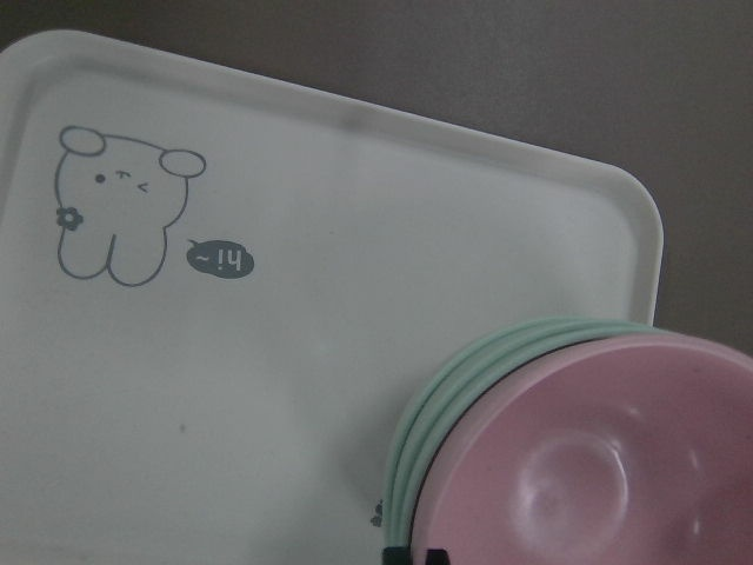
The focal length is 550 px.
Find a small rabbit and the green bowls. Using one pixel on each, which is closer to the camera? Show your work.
Small rabbit: at (119, 223), depth ≈ 23.0 cm
Green bowls: at (431, 412), depth ≈ 20.6 cm
Compare the depths: 20.6 < 23.0
Closer to the camera: green bowls
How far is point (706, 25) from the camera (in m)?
0.29
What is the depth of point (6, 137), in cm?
22.2
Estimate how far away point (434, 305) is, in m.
0.25
